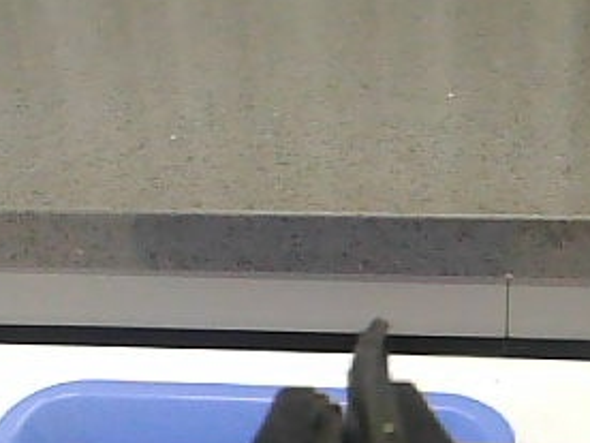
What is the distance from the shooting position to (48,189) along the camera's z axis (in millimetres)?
643

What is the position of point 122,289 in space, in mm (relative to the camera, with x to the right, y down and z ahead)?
(-105, 42, 645)

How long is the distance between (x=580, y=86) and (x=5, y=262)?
0.412m

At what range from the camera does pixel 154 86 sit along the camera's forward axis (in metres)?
0.796

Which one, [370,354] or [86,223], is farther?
[86,223]

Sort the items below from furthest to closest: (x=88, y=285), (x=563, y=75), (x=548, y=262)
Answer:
1. (x=563, y=75)
2. (x=88, y=285)
3. (x=548, y=262)

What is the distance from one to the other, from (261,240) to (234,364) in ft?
0.263

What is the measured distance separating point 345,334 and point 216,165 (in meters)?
0.132

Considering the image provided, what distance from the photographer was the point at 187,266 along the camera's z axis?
2.049ft

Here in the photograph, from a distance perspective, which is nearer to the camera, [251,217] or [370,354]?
[370,354]

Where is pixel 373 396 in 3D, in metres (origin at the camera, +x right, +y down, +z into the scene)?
(0.008, 0.018, 0.110)

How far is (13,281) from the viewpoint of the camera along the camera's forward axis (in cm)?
65.2

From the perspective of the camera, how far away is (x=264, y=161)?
0.660 m

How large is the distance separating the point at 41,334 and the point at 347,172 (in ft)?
0.719

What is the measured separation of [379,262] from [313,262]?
39mm

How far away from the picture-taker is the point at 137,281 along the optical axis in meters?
0.639

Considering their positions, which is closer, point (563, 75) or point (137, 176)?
point (137, 176)

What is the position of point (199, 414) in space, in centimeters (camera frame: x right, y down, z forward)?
(-4.9, 10.0, 54.9)

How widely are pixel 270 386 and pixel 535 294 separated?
166mm

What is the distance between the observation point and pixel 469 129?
0.687 m

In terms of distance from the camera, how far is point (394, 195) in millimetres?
606

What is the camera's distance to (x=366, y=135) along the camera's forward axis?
68.9 cm

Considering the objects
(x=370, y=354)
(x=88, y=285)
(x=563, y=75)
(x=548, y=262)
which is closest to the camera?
(x=370, y=354)
